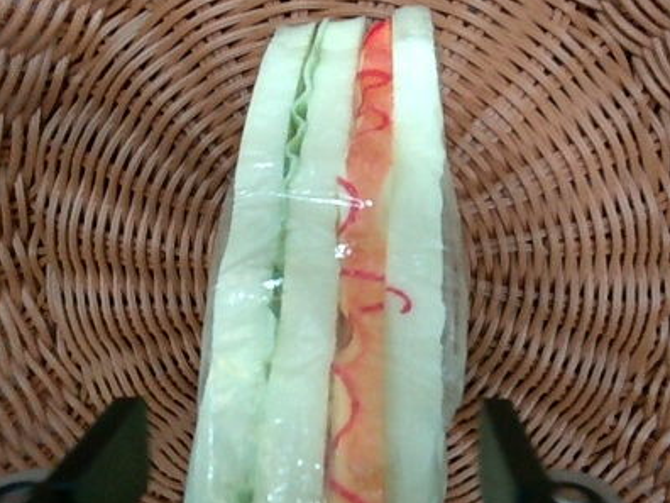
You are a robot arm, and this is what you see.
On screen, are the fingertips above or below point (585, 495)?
above

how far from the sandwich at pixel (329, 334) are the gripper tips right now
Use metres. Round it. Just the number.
0.04

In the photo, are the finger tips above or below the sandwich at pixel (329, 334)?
below

